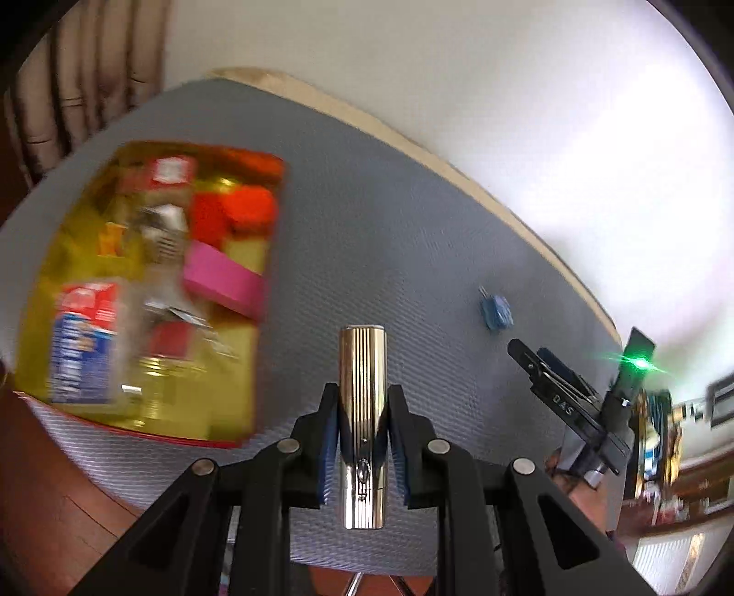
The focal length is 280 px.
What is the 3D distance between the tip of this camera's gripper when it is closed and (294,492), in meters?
0.072

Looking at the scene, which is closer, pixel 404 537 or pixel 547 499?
pixel 547 499

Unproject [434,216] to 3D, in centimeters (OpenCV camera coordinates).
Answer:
(11.2, -15.4, 42.5)

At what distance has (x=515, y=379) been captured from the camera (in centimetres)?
36.6

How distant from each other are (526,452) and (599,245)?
0.498 meters

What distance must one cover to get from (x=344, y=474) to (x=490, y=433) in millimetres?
290

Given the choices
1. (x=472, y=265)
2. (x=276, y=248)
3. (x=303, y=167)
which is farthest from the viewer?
(x=472, y=265)

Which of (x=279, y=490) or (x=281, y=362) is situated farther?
(x=281, y=362)

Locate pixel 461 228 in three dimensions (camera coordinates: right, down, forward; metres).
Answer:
(0.164, -0.144, 0.445)

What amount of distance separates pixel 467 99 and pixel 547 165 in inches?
7.64

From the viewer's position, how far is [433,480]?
6.6cm

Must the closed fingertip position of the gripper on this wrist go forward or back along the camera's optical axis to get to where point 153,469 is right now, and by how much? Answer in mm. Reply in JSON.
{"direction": "forward", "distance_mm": 30}

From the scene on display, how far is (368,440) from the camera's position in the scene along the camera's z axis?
3.79 inches

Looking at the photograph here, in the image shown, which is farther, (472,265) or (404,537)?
(472,265)

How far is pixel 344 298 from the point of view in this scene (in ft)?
0.989

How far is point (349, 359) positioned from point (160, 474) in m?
0.211

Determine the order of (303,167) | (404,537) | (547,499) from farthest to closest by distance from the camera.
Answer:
1. (303,167)
2. (404,537)
3. (547,499)

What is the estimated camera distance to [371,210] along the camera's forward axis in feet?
1.215

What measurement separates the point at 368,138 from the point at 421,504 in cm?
51.3

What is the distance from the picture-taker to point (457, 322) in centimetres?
36.0

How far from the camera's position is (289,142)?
1.171ft

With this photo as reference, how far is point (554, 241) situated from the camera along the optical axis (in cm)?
52.5

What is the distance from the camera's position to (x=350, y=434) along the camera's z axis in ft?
0.319

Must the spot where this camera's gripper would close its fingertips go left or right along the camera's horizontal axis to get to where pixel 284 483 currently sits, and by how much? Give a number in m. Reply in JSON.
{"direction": "left", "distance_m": 0.021}

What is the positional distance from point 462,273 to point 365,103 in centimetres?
35.9

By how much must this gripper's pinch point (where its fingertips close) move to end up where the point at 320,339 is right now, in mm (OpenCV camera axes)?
(-42, -9, 140)

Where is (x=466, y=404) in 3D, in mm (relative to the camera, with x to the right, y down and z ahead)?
(124, 112, 316)
